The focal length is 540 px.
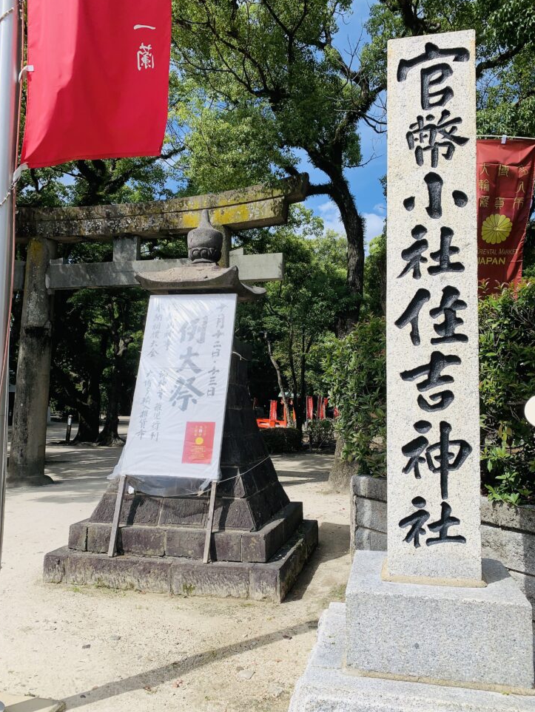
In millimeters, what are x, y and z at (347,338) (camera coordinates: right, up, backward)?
(780, 166, -5295)

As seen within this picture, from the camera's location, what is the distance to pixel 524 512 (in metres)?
3.60

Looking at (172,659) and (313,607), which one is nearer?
(172,659)

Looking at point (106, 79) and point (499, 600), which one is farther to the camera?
point (106, 79)

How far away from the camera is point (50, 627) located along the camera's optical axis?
3974 mm

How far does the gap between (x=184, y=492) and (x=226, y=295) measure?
2.03 m

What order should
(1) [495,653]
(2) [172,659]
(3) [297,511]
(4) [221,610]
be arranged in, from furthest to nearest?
(3) [297,511] → (4) [221,610] → (2) [172,659] → (1) [495,653]

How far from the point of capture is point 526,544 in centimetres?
359

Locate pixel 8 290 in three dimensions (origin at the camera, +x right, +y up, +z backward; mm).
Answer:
(-1329, 334, -2772)

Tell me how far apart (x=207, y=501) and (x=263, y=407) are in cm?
2125

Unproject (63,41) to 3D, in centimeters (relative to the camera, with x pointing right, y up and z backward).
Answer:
(-106, 163, -280)

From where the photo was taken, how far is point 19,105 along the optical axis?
2858 mm

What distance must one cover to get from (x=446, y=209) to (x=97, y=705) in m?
3.28

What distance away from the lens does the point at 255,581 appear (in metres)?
4.47

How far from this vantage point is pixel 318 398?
87.6 feet

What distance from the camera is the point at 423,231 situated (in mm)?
2849

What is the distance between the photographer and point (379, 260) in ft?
38.3

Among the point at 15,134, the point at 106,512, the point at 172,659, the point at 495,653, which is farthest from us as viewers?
the point at 106,512

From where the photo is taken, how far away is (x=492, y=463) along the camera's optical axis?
391 cm

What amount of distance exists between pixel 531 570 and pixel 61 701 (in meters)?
2.95

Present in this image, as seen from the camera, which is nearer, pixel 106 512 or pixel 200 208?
pixel 106 512

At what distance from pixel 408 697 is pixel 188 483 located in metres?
3.09

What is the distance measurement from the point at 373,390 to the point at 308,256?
39.3ft
